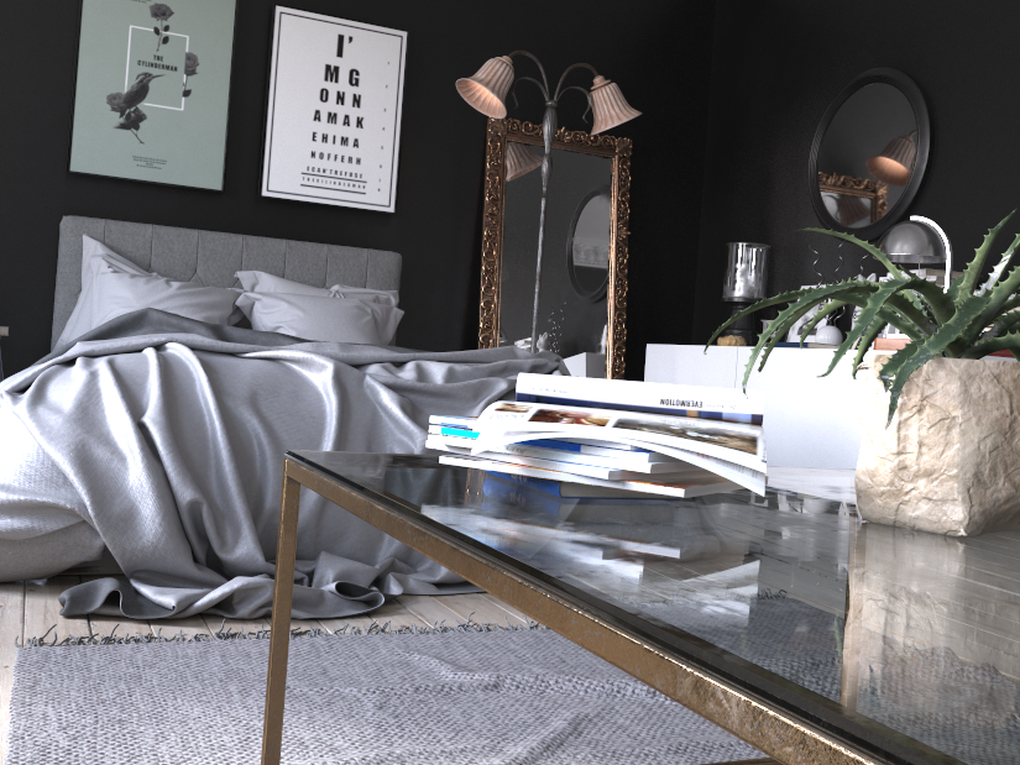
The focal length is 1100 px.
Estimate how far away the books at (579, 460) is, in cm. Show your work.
Edges: (443, 451), (714, 473)
Actual size ≈ 33.9 cm
Size in pixels = √((714 - 443)² + (473 - 451)²) = 272 px
Distance from the camera = focal length × actual size / size in pixels = 1100 × 33.9 / 272 = 137.1 cm
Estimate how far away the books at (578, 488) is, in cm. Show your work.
Edges: (488, 473), (667, 496)
Actual size ≈ 23.0 cm
Size in pixels = √((667 - 488)² + (496 - 473)²) = 180 px
Distance from the camera = focal length × actual size / size in pixels = 1100 × 23.0 / 180 = 140.6 cm
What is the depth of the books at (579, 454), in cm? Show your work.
Edges: (491, 449), (695, 470)
Actual size ≈ 25.3 cm
Size in pixels = √((695 - 491)² + (470 - 449)²) = 205 px
Distance from the camera = focal length × actual size / size in pixels = 1100 × 25.3 / 205 = 135.8 cm
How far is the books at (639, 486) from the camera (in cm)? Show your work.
Edges: (440, 463), (741, 488)
Actual size ≈ 36.7 cm
Size in pixels = √((741 - 440)² + (488 - 463)²) = 302 px
Distance from the camera = focal length × actual size / size in pixels = 1100 × 36.7 / 302 = 133.7 cm
